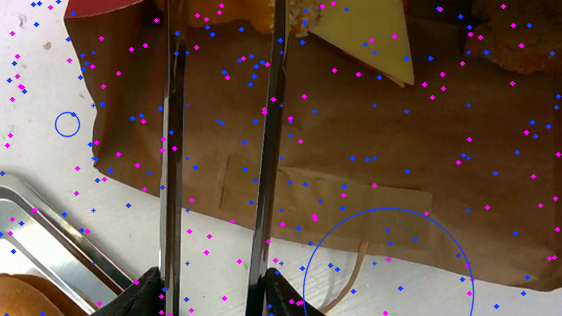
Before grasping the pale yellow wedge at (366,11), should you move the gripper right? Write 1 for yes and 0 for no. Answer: 1
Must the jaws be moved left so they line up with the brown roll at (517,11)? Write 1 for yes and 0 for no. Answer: 0
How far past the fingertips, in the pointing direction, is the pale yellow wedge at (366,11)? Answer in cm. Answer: approximately 20.1 cm
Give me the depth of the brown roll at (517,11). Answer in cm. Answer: approximately 27.9 cm
